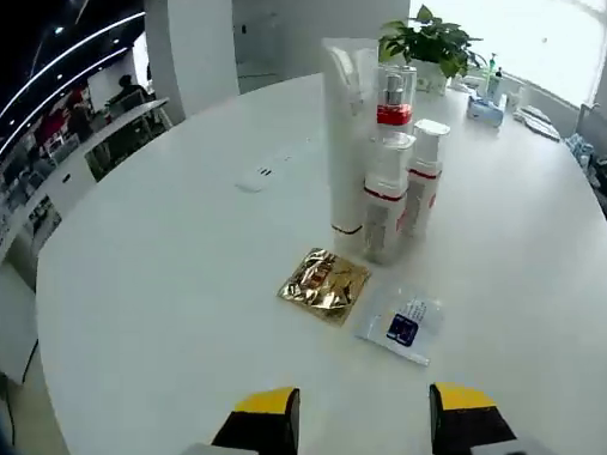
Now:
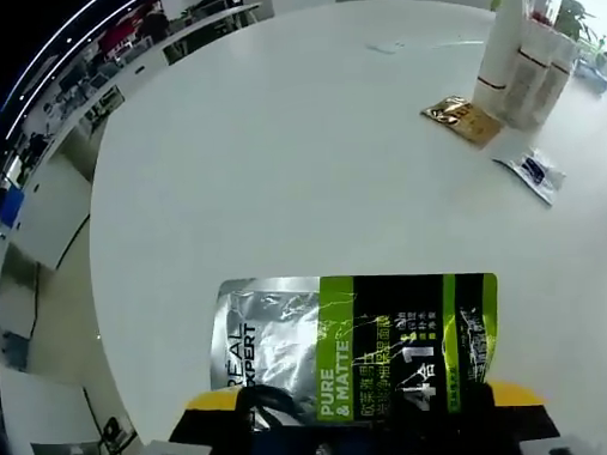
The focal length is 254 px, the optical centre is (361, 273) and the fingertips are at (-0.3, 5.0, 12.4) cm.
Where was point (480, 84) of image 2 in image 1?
[335, 232]
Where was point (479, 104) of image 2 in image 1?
[341, 250]
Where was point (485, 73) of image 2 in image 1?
[336, 220]
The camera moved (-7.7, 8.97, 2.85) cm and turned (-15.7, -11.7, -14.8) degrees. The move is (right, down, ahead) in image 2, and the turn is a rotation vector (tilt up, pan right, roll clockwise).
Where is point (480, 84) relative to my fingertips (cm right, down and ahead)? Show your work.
Match in image 1: (335, 232)
Lens distortion: too large to triangulate
Depth ≈ 17.0 cm
Right of the camera ≈ 11.4 cm
Down from the camera ≈ -18.0 cm
Offset = (right, down, depth) − fingertips = (11.4, -18.0, 17.0) − (-0.3, 5.0, 12.4) = (11.7, -23.0, 4.6) cm
Between the fingers? no
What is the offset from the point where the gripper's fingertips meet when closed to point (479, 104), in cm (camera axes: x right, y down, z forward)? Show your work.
Match in image 1: (341, 250)
Lens distortion: too large to triangulate
Depth ≈ 19.0 cm
Right of the camera ≈ 11.8 cm
Down from the camera ≈ -16.8 cm
Offset = (right, down, depth) − fingertips = (11.8, -16.8, 19.0) − (-0.3, 5.0, 12.4) = (12.1, -21.8, 6.6) cm
Between the fingers? no
